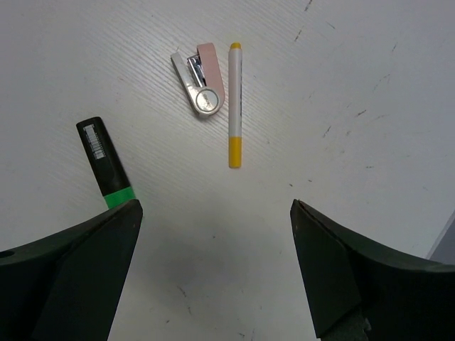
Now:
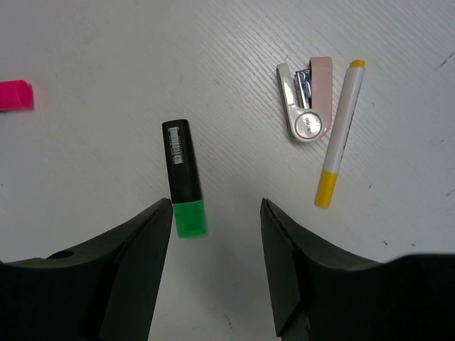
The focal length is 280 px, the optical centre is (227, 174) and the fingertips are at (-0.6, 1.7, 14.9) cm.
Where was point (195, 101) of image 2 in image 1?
[103, 99]
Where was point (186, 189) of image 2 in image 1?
[114, 180]
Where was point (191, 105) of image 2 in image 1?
[101, 103]
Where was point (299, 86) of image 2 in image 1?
[192, 70]
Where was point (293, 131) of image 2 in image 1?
[196, 107]
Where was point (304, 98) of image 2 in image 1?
[198, 79]
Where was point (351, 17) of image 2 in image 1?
[222, 10]
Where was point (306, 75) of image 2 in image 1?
[196, 60]
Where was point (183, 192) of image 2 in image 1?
[110, 184]
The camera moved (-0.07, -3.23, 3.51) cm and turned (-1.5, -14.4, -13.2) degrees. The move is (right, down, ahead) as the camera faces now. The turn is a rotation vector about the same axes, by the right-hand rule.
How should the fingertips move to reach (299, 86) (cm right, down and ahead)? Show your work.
In image 1: (192, 70)
Lens distortion: small
Corrected for the turn = (192, 70) rotated by (1.5, 14.4, 13.2) degrees = (288, 63)
Shift in y = 63 - 86 = -23 px
Pixels from centre = 63 - 174 = -111 px
Depth = (focal length · move down - pixels from centre · move ahead) / shift = (280 · (-3.23) - (-111) · 3.51) / (-23) = (-904.4 - (-389.61)) / (-23) = -514.79 / (-23) = 22.4 cm
Right of the camera = (x - centre x) · depth / focal length = (299 - 227) · 22.4 / 280 = 5.8 cm
Down from the camera = (y - centre y) · depth / focal length = (86 - 174) · 22.4 / 280 = -7.0 cm
From the fingertips = (right, down, depth) - fingertips = (5.8, -7.0, 22.4) - (-0.6, 1.7, 14.9) = (6.4, -8.7, 7.5) cm
Between the fingers? no
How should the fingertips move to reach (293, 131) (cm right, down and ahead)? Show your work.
In image 1: (196, 107)
Lens distortion: small
Corrected for the turn = (196, 107) rotated by (1.5, 14.4, 13.2) degrees = (284, 101)
Shift in y = 101 - 131 = -30 px
Pixels from centre = 101 - 174 = -73 px
Depth = (focal length · move down - pixels from centre · move ahead) / shift = (280 · (-3.23) - (-73) · 3.51) / (-30) = (-904.4 - (-256.23)) / (-30) = -648.17 / (-30) = 21.6 cm
Right of the camera = (x - centre x) · depth / focal length = (293 - 227) · 21.6 / 280 = 5.1 cm
Down from the camera = (y - centre y) · depth / focal length = (131 - 174) · 21.6 / 280 = -3.3 cm
From the fingertips = (right, down, depth) - fingertips = (5.1, -3.3, 21.6) - (-0.6, 1.7, 14.9) = (5.7, -5.0, 6.7) cm
Between the fingers? no
